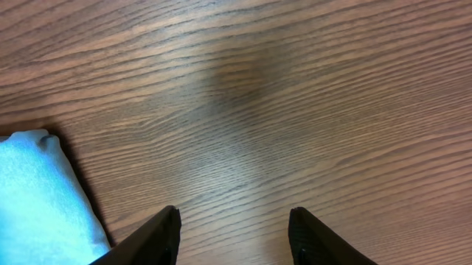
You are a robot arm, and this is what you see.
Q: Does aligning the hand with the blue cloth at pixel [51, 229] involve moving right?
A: no
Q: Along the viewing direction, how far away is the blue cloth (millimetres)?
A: About 222 mm from the camera.
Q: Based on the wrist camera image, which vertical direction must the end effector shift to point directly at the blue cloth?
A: Down, in its own frame.
